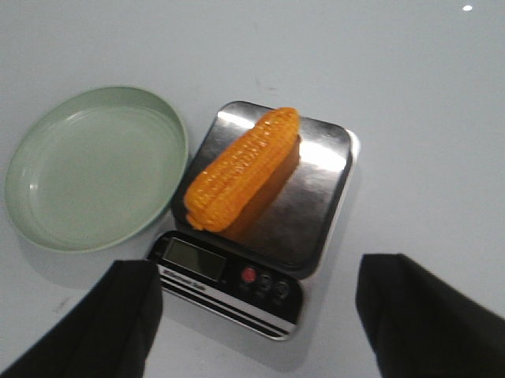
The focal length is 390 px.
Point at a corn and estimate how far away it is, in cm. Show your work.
Pixel: (219, 192)
Opposite edges: (192, 226), (289, 108)
Span in the image = √((289 - 192)² + (226 - 108)²) = 153 px
Real span ≈ 13.3 cm
Depth = focal length · real span / span in the image = 390 · 13.3 / 153 = 33.9 cm
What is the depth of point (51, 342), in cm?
7.8
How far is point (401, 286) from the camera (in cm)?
9.5
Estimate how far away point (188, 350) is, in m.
0.329
